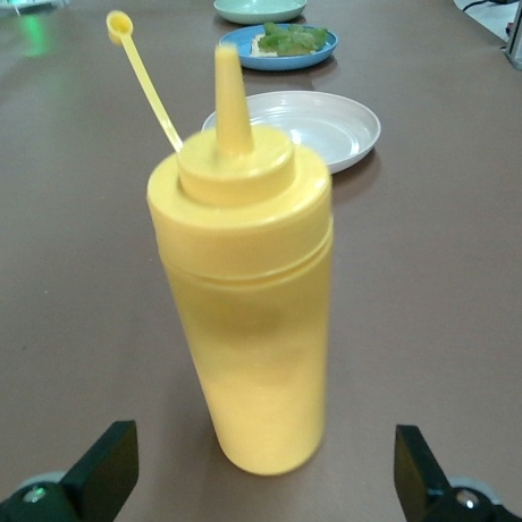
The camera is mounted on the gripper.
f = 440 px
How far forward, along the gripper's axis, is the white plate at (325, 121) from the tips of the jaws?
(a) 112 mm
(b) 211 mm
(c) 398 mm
(c) 398 mm
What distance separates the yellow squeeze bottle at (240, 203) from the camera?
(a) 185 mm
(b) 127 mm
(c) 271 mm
(b) 127 mm
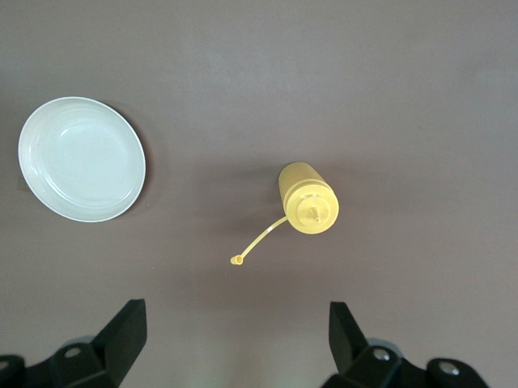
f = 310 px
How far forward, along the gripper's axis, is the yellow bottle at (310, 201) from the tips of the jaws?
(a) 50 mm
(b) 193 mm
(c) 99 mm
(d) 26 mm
(b) 193 mm
